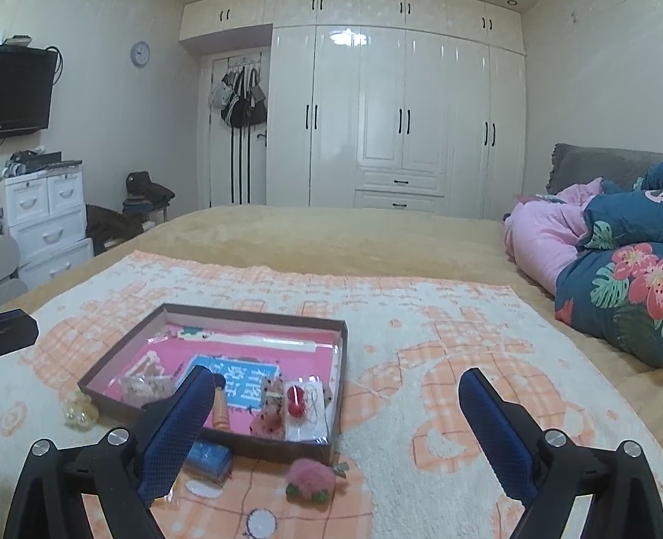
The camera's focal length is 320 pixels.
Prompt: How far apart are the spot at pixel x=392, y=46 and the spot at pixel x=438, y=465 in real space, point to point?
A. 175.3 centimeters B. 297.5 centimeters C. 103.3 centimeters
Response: B.

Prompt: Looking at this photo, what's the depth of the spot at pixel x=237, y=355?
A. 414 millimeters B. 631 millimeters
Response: A.

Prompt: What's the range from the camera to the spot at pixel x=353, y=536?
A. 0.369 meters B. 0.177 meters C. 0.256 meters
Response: B.

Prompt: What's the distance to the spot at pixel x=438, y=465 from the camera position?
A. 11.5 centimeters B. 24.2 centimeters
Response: B.

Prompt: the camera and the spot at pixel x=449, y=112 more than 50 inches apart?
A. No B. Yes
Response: B.

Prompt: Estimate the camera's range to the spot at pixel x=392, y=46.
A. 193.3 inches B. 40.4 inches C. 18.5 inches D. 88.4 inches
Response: D.

